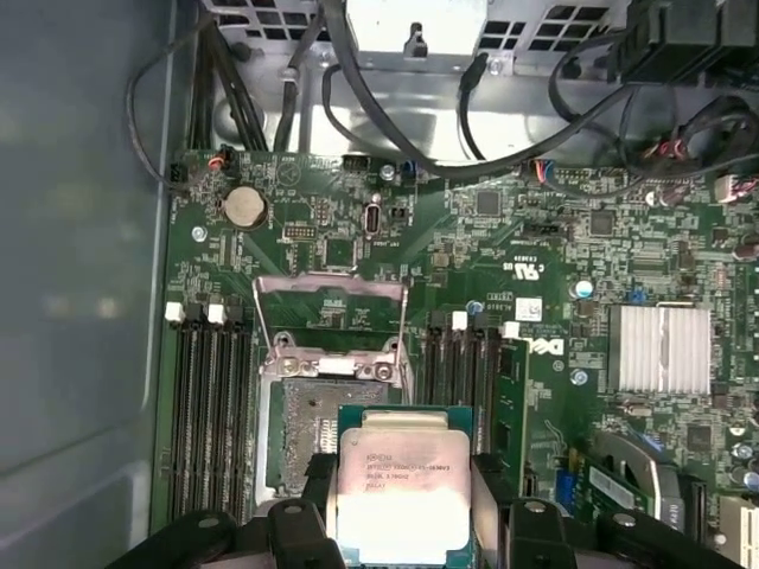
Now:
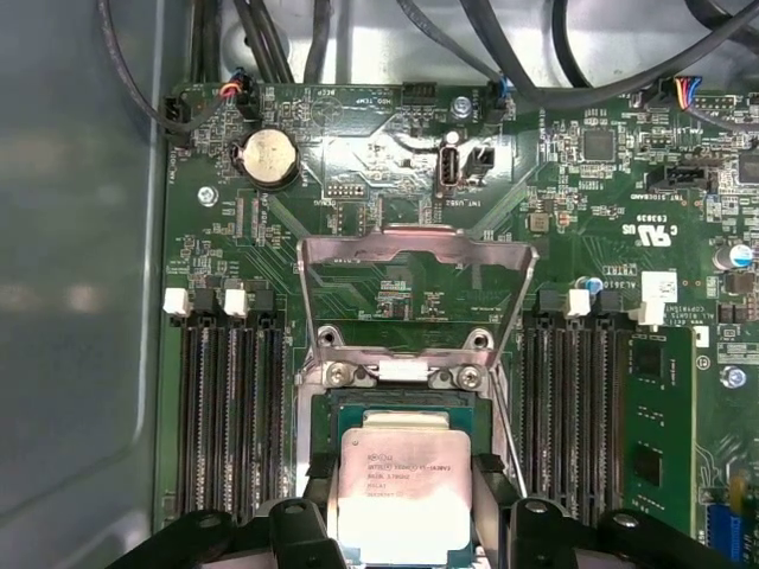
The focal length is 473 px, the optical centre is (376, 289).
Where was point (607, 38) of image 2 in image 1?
[506, 119]
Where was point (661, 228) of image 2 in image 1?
[531, 266]
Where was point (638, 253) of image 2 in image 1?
[514, 284]
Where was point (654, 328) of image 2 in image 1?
[510, 341]
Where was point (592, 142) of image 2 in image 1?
[483, 201]
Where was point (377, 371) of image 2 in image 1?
[318, 365]
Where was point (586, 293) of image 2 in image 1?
[465, 314]
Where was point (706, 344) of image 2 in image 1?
[561, 352]
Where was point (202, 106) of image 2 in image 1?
[196, 167]
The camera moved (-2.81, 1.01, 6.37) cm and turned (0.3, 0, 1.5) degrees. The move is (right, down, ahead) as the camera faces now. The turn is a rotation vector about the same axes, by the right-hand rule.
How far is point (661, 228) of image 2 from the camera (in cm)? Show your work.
Match in image 1: (531, 266)
Lens distortion: small
Corrected for the turn = (531, 266) rotated by (-0.3, 0, -1.5) degrees = (530, 264)
Shift in x = 530 - 661 = -131 px
Pixels from centre = 530 - 376 = 154 px
Depth = (focal length × move right - pixels from centre × move ahead) / shift = (473 × (-2.81) - 154 × 6.37) / (-131) = (-1329.13 - 980.98) / (-131) = -2310.11 / (-131) = 17.6 cm
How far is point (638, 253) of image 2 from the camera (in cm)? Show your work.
Match in image 1: (514, 284)
Lens distortion: small
Corrected for the turn = (514, 284) rotated by (-0.3, 0, -1.5) degrees = (514, 283)
Shift in x = 514 - 638 = -124 px
Pixels from centre = 514 - 376 = 138 px
Depth = (focal length × move right - pixels from centre × move ahead) / shift = (473 × (-2.81) - 138 × 6.37) / (-124) = (-1329.13 - 879.06) / (-124) = -2208.19 / (-124) = 17.8 cm
